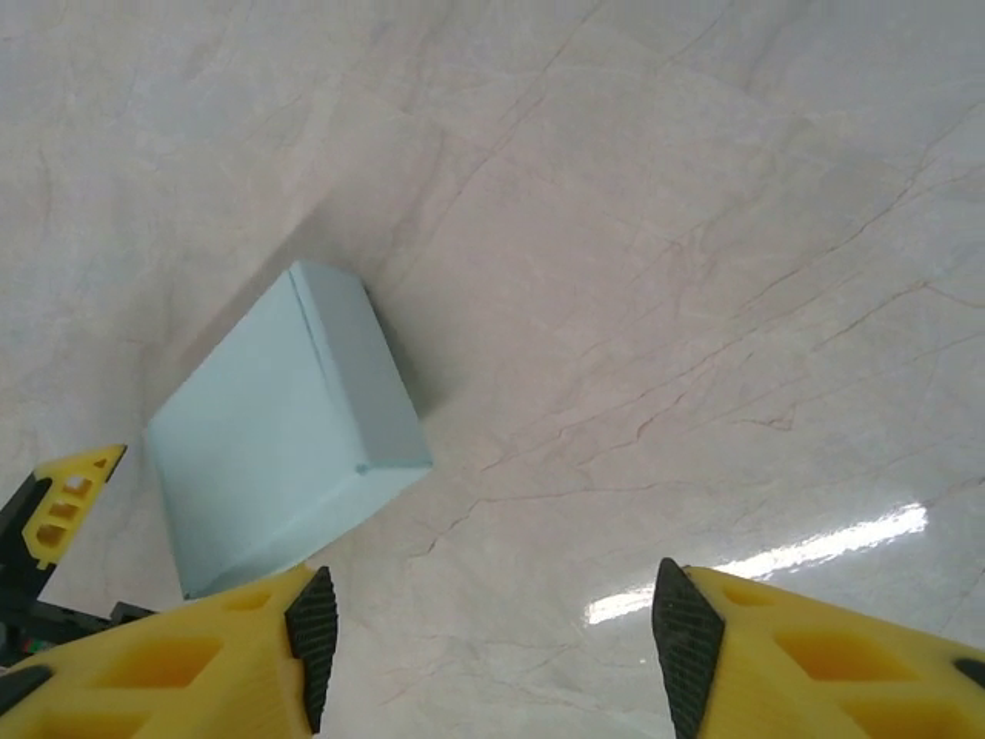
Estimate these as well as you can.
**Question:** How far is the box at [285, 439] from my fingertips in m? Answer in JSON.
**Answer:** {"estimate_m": 0.196}

